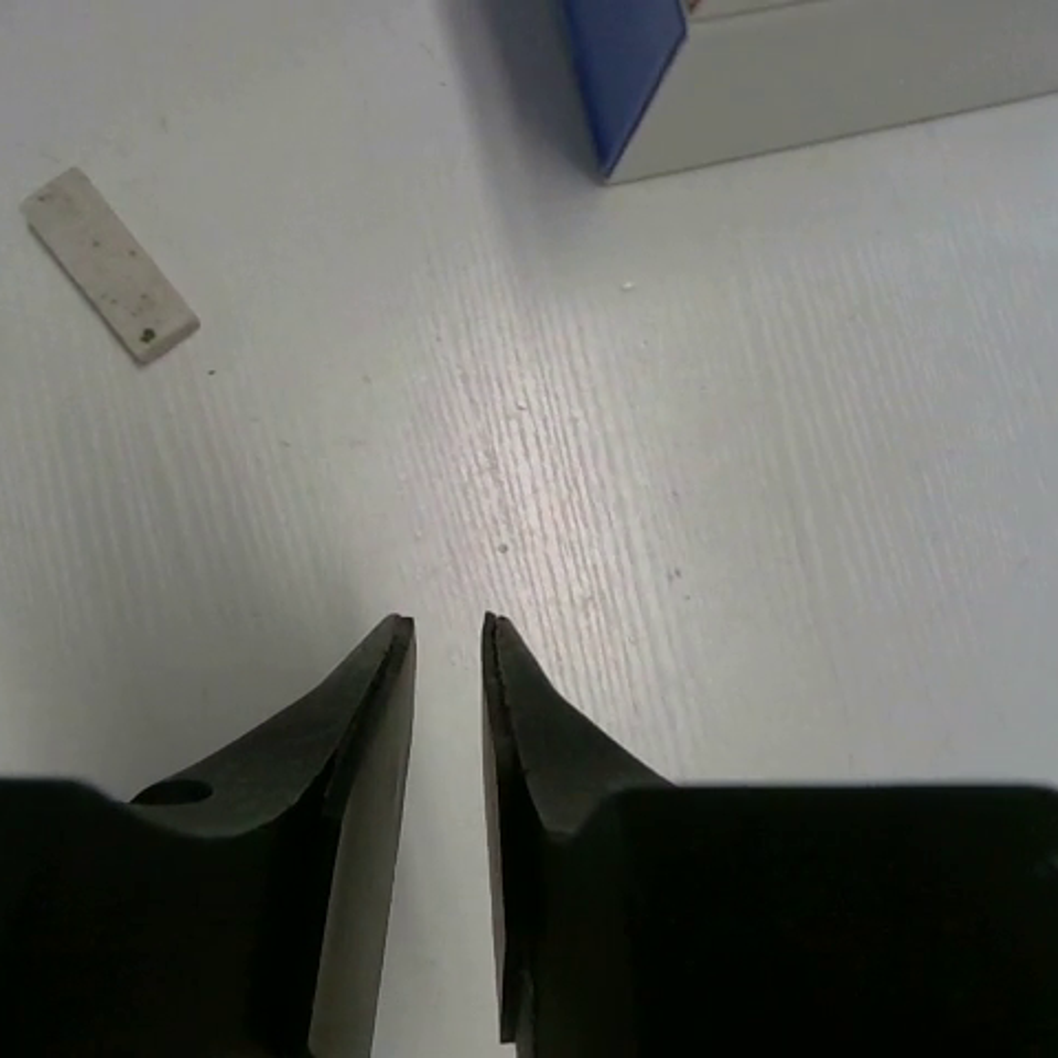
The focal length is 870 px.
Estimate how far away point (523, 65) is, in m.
0.27
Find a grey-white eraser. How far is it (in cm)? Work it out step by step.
Pixel: (69, 214)
Opposite edges: (46, 186), (173, 347)
Apparent size = √((173 - 46)² + (347 - 186)²) = 205 px
Real size ≈ 5.7 cm
Depth = focal length · real size / apparent size = 870 · 5.7 / 205 = 24.2 cm
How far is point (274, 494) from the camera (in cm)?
25.4
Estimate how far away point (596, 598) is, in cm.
26.3
